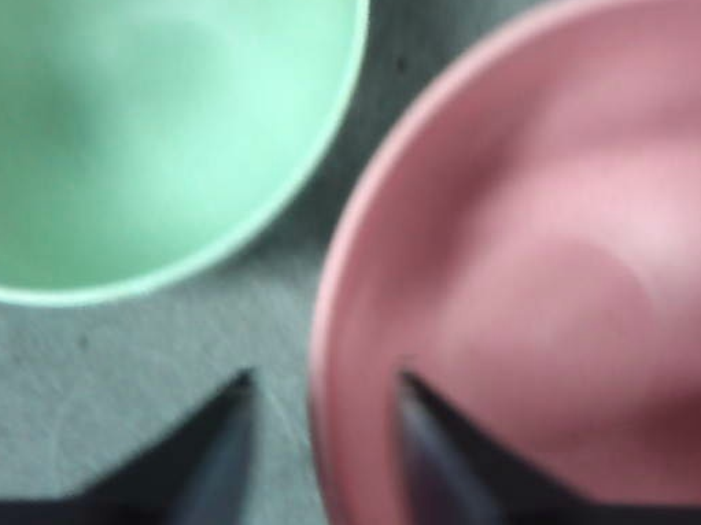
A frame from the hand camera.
- Depth of the red bowl at pixel column 535, row 281 from the viewer?
1) 115 millimetres
2) 199 millimetres
- 2
- Would you say pixel column 321, row 453 is behind pixel column 2, row 476, depth-wise, from the camera's view?
1) Yes
2) No
- 2
- Please estimate how far the red bowl at pixel column 535, row 281 lies from pixel column 139, row 395.
1) 193 millimetres
2) 138 millimetres
3) 98 millimetres
- 2
- Between pixel column 682, row 368 and pixel column 2, row 476, what's the distance?
1) 406 millimetres
2) 224 millimetres
3) 735 millimetres
- 2
- 170 millimetres — is pixel column 81, row 113 closer than that to the camera?
1) Yes
2) No
- 2
- the depth at pixel column 80, row 420?
1) 210 millimetres
2) 430 millimetres
- 1
- how far apart pixel column 589, row 306 and pixel column 321, row 453
1) 227 millimetres
2) 110 millimetres
- 2
- Find the real distance, not the image one, between pixel column 80, row 420 and pixel column 81, row 113.
1) 107 millimetres
2) 226 millimetres
- 1
